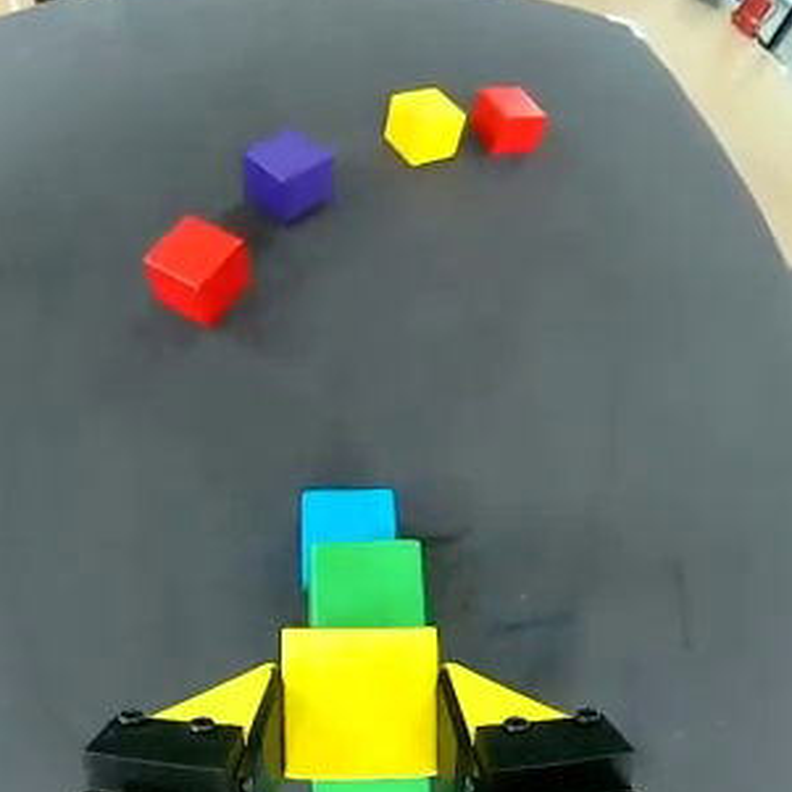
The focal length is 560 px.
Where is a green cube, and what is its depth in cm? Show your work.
Position in the image: (367, 582)
Opposite edges: (311, 584), (422, 584)
Size in the image = 422 - 311 = 111 px
Real size ≈ 2.9 cm
Distance = focal length × real size / size in the image = 560 × 2.9 / 111 = 14.6 cm
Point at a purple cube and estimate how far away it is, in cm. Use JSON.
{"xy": [290, 167], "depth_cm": 21.9}
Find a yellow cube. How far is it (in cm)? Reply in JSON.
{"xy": [424, 122], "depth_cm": 24.4}
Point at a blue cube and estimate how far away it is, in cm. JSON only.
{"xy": [330, 514], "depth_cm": 17.6}
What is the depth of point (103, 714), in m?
0.17
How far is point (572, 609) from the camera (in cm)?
20.7
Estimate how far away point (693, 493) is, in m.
0.23
